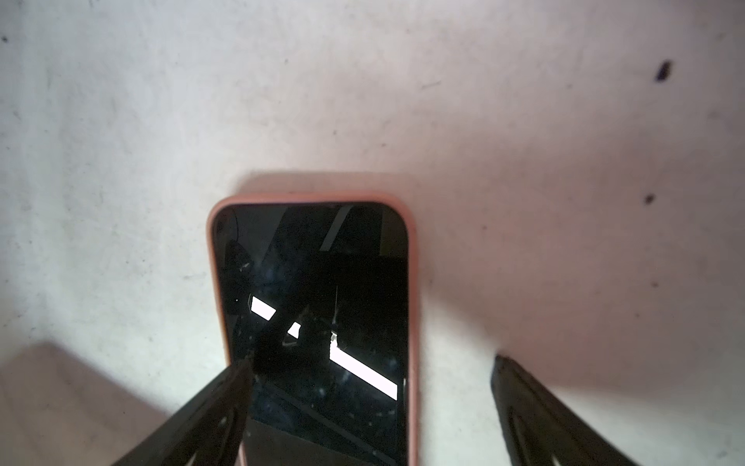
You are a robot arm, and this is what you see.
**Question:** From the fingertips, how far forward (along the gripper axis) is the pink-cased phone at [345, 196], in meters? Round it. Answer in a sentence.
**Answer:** Counting only the direction the gripper points, the pink-cased phone at [345, 196] is ahead of the jaw tips by 0.02 m.

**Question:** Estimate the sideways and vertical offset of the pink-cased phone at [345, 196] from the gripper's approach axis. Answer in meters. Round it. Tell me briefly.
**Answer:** Go 0.01 m left and 0.06 m up.

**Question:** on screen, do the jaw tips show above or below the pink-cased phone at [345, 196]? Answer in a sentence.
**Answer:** In the image, the jaw tips are below the pink-cased phone at [345, 196].

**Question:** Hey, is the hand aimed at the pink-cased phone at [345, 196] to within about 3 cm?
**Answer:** no

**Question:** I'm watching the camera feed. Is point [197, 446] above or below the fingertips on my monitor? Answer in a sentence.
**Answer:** In the image, point [197, 446] is below the fingertips.

